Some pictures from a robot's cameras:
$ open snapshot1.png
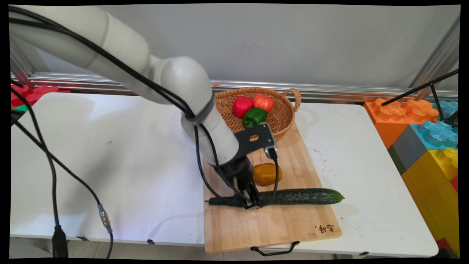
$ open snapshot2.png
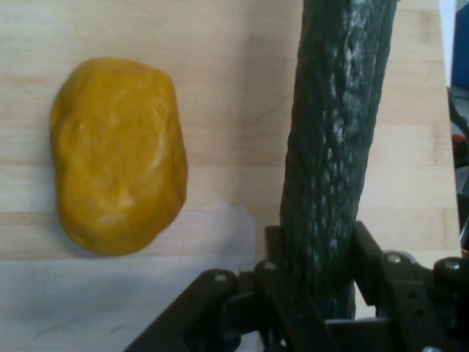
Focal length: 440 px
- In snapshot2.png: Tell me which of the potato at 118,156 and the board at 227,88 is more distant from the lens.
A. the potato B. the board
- B. the board
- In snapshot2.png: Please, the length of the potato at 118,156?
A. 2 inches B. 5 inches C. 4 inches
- C. 4 inches
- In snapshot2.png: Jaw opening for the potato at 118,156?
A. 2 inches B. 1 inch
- A. 2 inches
